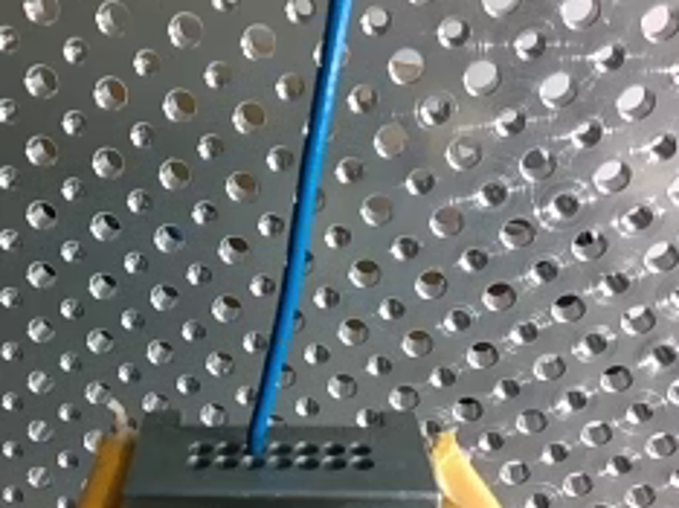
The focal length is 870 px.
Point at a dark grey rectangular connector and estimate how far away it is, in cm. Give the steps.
Position in the image: (320, 500)
Opposite edges: (126, 485), (436, 488)
Size in pixels = √((436 - 126)² + (488 - 485)²) = 310 px
True size ≈ 4.1 cm
Depth = focal length · true size / size in pixels = 870 · 4.1 / 310 = 11.5 cm
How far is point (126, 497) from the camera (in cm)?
11.4
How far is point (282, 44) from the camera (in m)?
0.235
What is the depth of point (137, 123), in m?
0.250
